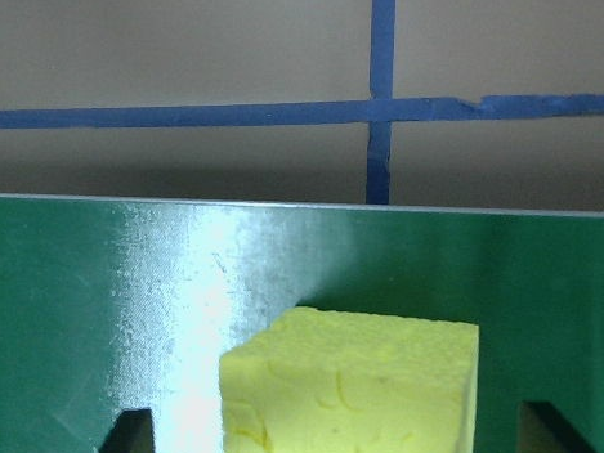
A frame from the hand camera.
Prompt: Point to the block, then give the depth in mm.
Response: <349, 409>, 144 mm

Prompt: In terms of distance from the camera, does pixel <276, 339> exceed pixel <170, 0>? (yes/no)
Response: no

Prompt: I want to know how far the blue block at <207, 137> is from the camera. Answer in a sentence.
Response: I don't see the blue block anywhere in the frame.

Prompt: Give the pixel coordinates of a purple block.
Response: I can't find the purple block in this picture.

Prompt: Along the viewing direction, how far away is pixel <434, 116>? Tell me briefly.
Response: Depth: 250 mm.

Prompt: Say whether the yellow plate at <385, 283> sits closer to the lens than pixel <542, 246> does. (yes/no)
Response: I don't see a yellow plate.

